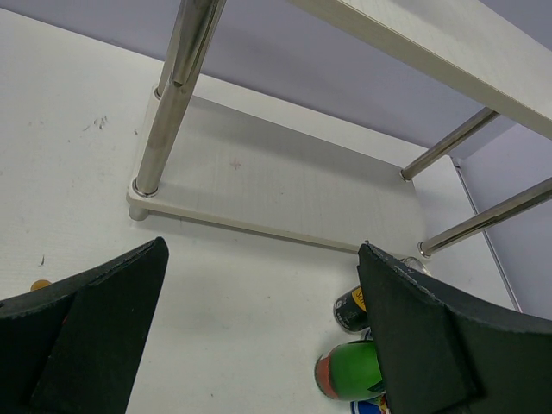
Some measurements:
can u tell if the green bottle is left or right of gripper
right

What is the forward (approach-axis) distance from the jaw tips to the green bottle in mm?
21 mm

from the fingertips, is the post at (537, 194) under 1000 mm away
yes

